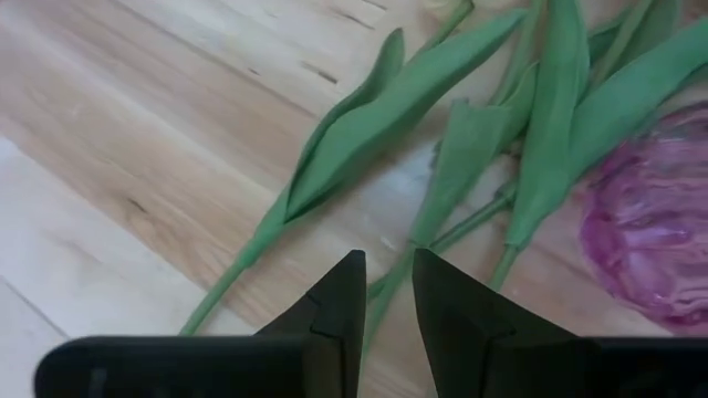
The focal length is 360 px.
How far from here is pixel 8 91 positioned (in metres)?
0.157

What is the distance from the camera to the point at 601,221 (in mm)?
116

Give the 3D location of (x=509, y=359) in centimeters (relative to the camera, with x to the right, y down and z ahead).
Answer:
(2.3, 2.4, 5.3)

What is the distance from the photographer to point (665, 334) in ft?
0.366

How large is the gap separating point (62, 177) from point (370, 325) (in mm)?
138

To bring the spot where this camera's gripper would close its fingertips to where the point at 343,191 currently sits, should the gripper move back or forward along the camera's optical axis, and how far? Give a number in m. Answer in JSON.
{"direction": "forward", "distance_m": 0.023}

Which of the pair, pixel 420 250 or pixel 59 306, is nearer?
pixel 420 250

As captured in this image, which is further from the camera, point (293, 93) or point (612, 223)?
point (293, 93)

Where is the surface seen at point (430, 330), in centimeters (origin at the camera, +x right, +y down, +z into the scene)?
(1.9, 3.2, 8.8)

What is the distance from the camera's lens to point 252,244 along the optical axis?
130 mm

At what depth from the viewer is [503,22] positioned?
0.420ft

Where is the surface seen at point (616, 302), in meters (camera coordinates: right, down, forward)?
(0.085, 0.033, 0.116)

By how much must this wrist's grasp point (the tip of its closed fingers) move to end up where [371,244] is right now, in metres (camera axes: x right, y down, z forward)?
(-0.005, -0.003, 0.019)

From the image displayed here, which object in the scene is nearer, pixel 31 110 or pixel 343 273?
pixel 343 273

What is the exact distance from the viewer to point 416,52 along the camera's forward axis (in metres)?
0.138

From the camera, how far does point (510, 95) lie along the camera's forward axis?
129 millimetres

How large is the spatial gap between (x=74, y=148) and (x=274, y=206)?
0.095 m

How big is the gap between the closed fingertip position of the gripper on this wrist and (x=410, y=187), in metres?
0.032

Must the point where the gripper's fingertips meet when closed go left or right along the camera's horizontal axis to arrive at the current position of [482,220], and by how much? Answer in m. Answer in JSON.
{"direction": "right", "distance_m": 0.034}

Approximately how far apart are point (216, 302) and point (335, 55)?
105 mm

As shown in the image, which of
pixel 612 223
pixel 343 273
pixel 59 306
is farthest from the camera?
pixel 59 306

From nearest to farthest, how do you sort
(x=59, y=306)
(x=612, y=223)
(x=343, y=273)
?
(x=343, y=273) < (x=612, y=223) < (x=59, y=306)

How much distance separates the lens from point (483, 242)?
0.403 ft

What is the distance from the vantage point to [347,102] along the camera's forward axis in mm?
132

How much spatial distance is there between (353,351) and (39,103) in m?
0.176

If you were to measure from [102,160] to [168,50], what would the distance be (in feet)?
0.177
